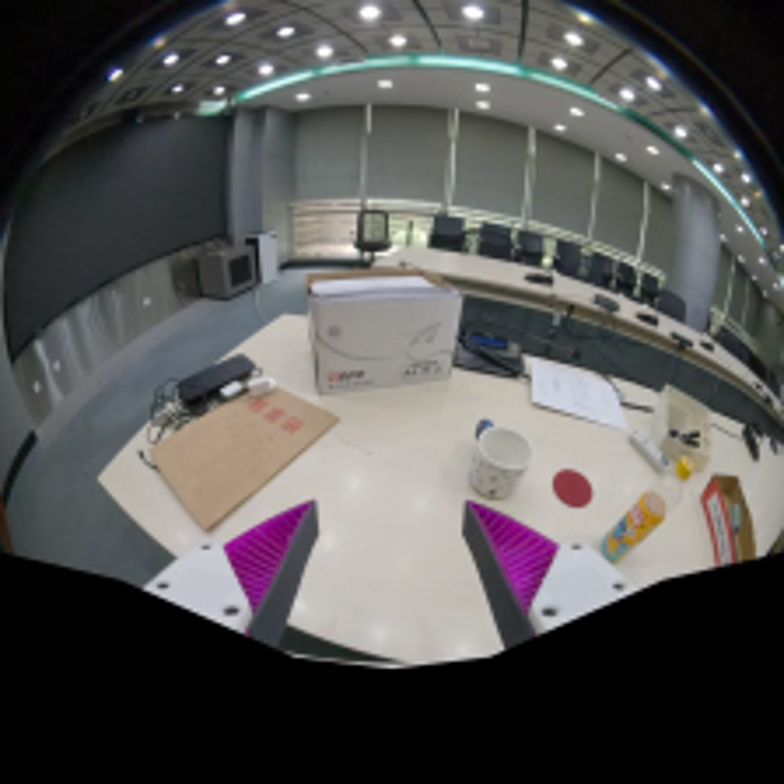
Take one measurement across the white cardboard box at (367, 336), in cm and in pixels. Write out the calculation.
Actual span: about 32.1 cm
Edge pixels: (309, 336), (456, 336)
Apparent span = 456 - 309 = 147 px
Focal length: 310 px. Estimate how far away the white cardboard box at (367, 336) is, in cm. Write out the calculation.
Depth = focal length * actual span / apparent span = 310 * 32.1 / 147 = 67.7 cm
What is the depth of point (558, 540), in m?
0.396
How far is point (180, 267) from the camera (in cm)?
296.1
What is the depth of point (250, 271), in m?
3.575
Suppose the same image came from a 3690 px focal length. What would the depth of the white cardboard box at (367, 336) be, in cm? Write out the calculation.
Depth = focal length * actual span / apparent span = 3690 * 32.1 / 147 = 805.8 cm
